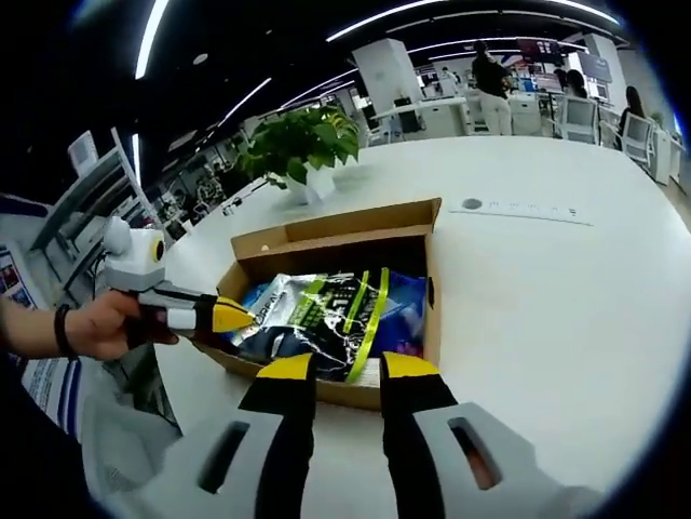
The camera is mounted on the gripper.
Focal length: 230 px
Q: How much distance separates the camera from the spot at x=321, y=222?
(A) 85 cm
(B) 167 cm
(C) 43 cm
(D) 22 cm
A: (C) 43 cm
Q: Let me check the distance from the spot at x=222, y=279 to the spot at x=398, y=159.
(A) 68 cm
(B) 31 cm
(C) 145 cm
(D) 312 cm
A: (A) 68 cm
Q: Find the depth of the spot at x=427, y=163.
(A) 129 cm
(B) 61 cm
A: (B) 61 cm
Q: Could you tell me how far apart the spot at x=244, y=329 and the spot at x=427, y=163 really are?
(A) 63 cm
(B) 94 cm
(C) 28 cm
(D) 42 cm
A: (A) 63 cm
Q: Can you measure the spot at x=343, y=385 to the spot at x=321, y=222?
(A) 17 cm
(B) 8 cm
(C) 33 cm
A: (C) 33 cm
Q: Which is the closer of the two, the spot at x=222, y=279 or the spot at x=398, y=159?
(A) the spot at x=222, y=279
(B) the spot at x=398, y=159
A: (A) the spot at x=222, y=279
